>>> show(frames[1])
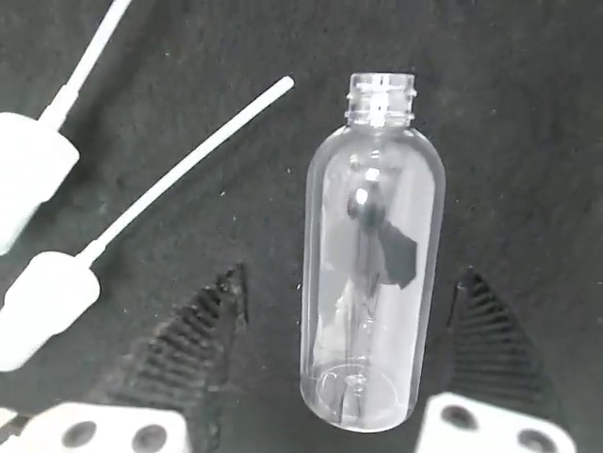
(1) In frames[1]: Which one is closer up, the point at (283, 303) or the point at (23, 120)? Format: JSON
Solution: {"estimate": "point at (23, 120)"}
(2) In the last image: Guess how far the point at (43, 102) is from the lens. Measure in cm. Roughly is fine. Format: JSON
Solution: {"estimate_cm": 14}
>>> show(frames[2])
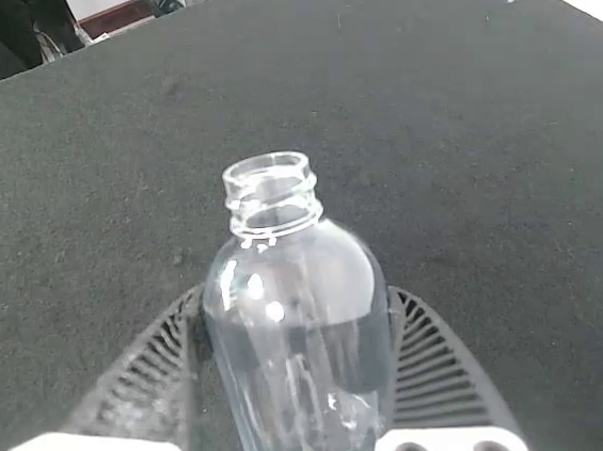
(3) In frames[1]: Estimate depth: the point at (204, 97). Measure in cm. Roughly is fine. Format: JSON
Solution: {"estimate_cm": 14}
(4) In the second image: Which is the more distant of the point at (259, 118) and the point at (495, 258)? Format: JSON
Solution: {"estimate": "point at (259, 118)"}
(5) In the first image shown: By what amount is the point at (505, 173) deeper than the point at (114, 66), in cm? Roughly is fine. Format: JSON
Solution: {"estimate_cm": 2}
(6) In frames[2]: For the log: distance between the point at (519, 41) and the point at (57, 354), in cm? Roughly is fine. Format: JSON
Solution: {"estimate_cm": 34}
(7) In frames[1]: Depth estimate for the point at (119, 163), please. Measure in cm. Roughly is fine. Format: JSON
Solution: {"estimate_cm": 14}
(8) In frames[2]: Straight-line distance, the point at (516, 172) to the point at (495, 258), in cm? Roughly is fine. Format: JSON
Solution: {"estimate_cm": 6}
